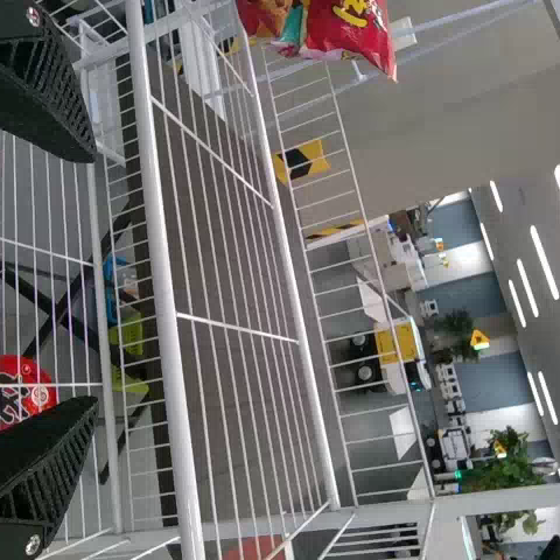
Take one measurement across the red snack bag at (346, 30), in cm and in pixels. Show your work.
Real span ≈ 10.0 cm
Edge pixels: (307, 23), (391, 40)
Span in the image = √((391 − 307)² + (40 − 23)²) = 86 px
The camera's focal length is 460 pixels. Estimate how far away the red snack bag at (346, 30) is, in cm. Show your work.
Distance from the camera = focal length × real span / span in the image = 460 × 10.0 / 86 = 53.5 cm
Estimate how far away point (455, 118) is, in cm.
161.8
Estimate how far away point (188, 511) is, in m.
0.252
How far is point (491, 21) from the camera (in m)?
1.358
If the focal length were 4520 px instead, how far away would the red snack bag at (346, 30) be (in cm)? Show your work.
Distance from the camera = focal length × real span / span in the image = 4520 × 10.0 / 86 = 525.6 cm
